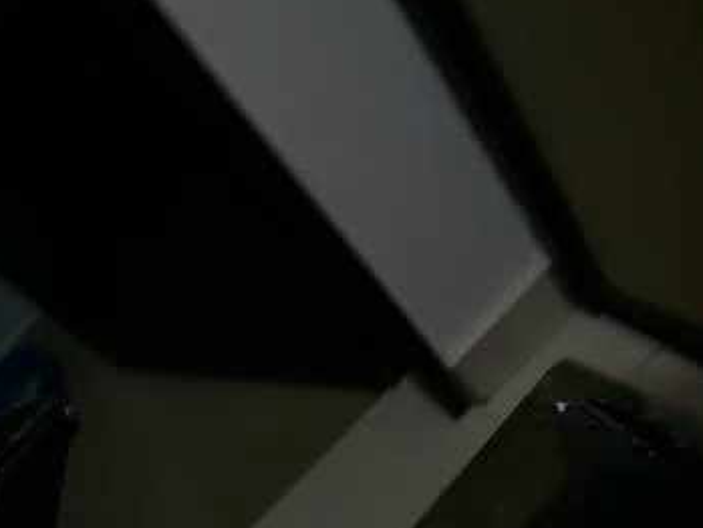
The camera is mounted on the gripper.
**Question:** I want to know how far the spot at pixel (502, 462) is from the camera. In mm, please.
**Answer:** 1070 mm.

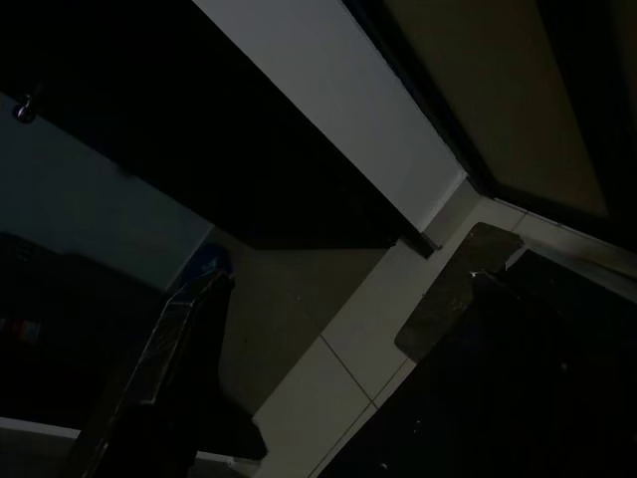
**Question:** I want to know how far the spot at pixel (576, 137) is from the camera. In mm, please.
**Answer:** 658 mm.

